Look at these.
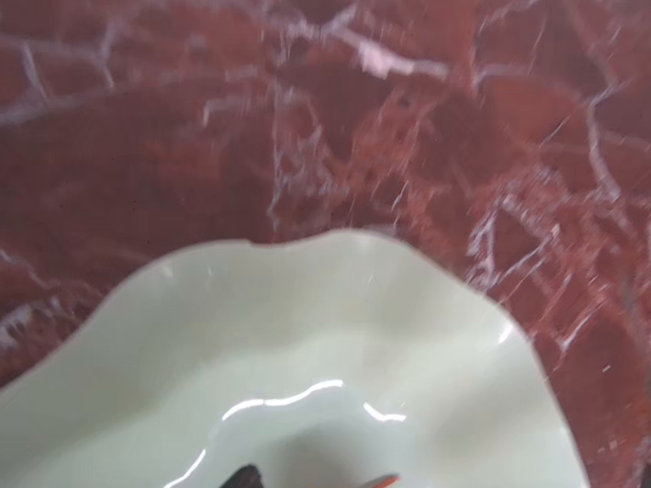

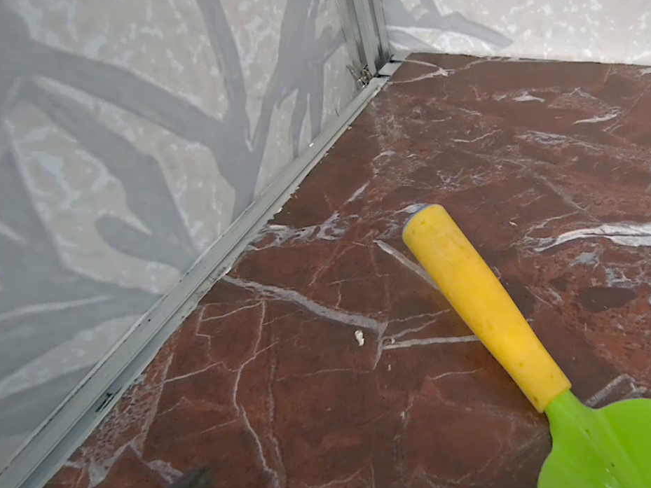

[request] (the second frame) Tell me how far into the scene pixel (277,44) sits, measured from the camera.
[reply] Approx. 418mm
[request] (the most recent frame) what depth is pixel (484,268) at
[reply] Approx. 203mm
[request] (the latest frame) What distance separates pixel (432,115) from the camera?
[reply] Approx. 356mm
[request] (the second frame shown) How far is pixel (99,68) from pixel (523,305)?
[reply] Approx. 274mm
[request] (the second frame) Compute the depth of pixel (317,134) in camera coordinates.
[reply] Approx. 479mm
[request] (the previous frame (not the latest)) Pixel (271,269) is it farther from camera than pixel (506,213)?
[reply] No
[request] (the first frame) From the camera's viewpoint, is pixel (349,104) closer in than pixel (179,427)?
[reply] No
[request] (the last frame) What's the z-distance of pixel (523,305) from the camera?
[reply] Approx. 218mm
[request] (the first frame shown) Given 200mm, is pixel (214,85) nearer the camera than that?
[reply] No
